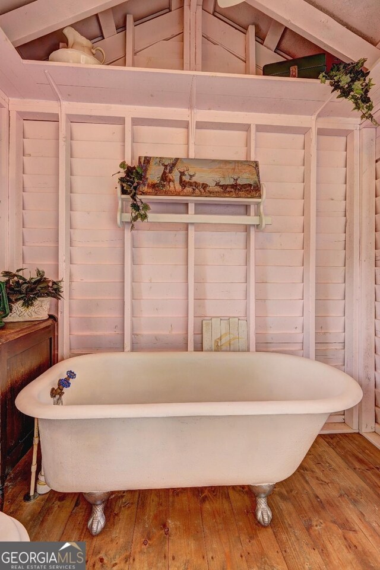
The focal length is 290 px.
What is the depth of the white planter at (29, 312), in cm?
164.6
